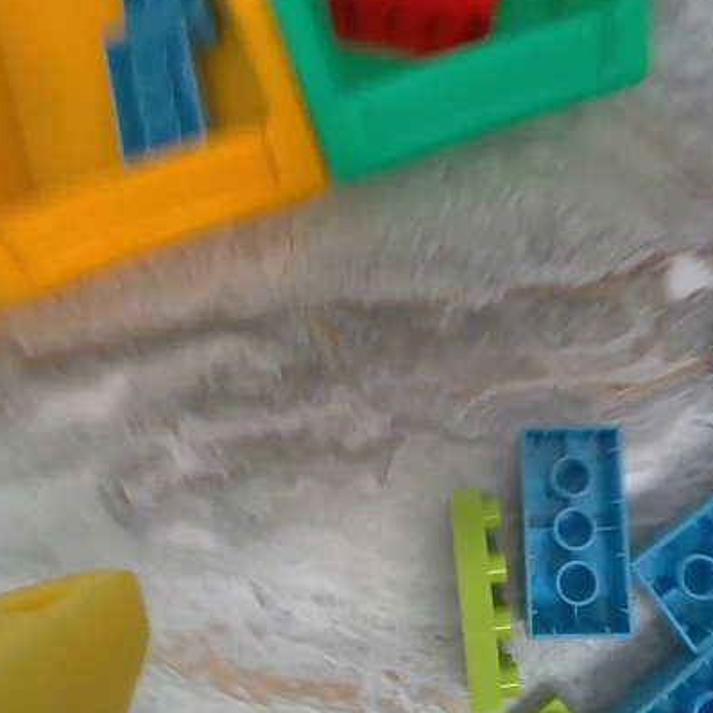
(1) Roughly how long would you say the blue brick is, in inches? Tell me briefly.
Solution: About 2.5 inches, I think.
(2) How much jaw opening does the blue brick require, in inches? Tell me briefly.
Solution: Somewhere near 1.3 inches.
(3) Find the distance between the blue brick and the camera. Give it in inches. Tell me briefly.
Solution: It's roughly 8.7 inches from the lens.
